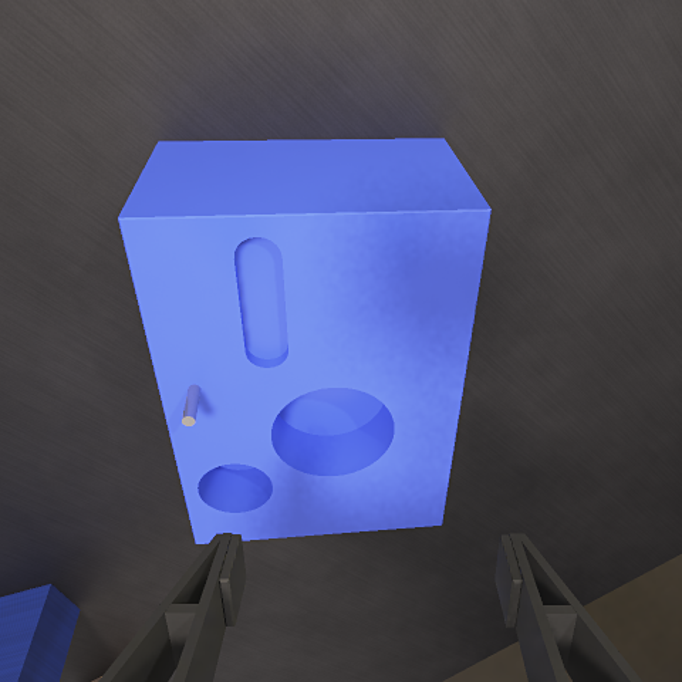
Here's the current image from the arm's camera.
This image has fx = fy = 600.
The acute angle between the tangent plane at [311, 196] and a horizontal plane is 90 degrees.
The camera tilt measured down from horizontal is 54 degrees.
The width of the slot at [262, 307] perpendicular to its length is 14 mm.
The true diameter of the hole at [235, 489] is 30 mm.
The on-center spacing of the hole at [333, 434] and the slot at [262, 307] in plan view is 63 mm.
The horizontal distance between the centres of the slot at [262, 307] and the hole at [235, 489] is 88 mm.
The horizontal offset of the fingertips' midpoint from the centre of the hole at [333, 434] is 33 mm.
